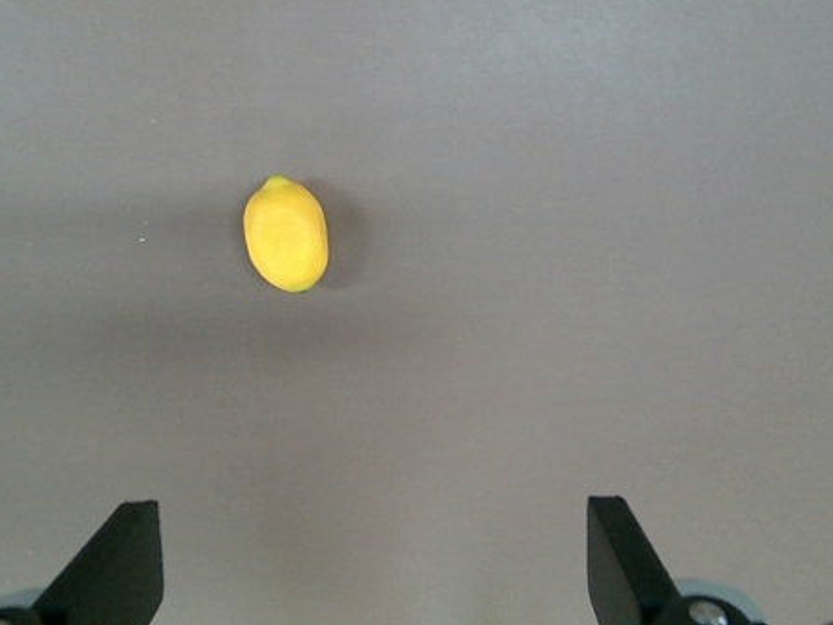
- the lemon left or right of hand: Left
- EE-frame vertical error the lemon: Up: 38 mm
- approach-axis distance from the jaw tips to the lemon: 380 mm
